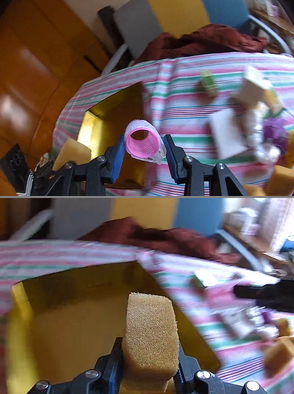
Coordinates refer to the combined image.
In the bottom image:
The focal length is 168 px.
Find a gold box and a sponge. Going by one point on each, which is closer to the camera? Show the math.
Gold box: pixel (71, 325), depth: about 26.8 cm
Sponge: pixel (150, 339), depth: about 9.6 cm
Compare the depths: 9.6 < 26.8
Answer: sponge
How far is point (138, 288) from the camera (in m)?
0.373
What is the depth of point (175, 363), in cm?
8.6
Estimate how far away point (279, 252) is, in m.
1.457
